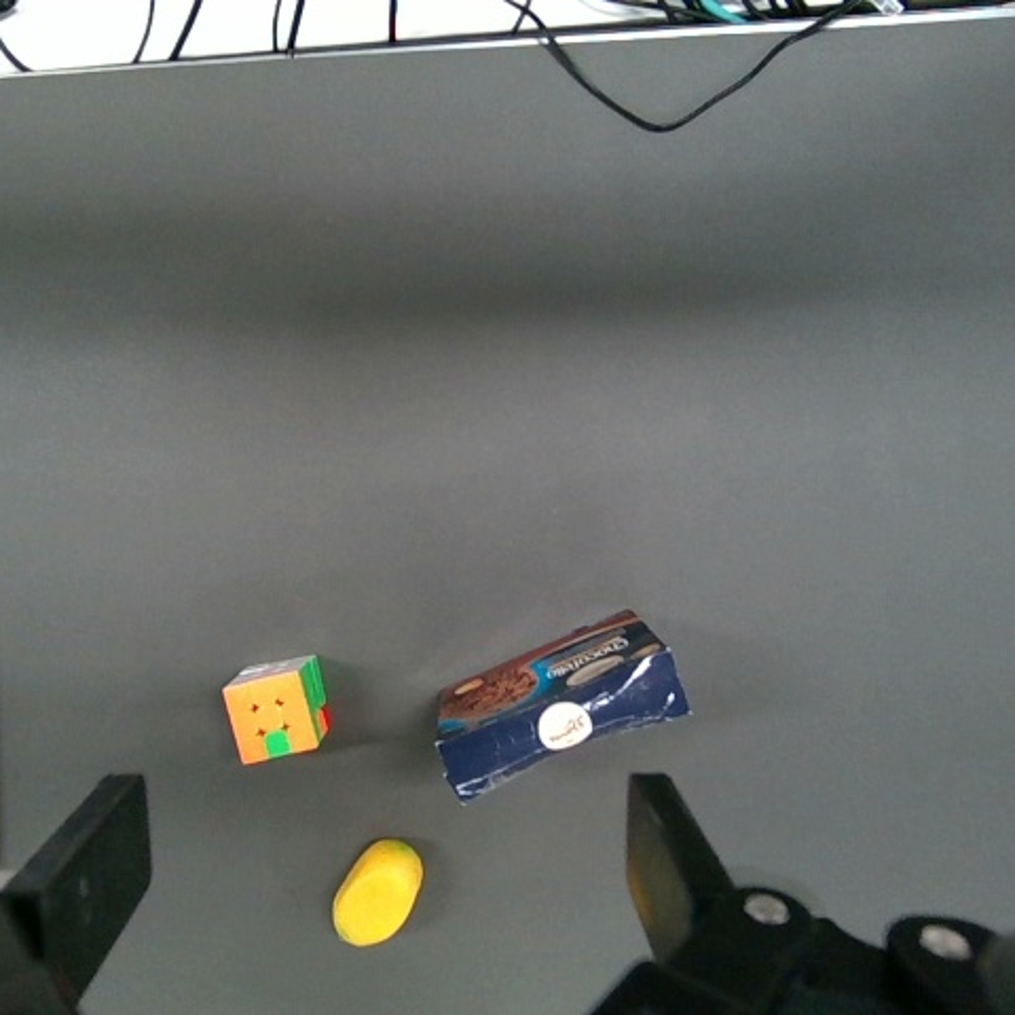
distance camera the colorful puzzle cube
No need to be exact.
Close to 56 cm.

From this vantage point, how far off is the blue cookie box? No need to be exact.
That's 51 cm.

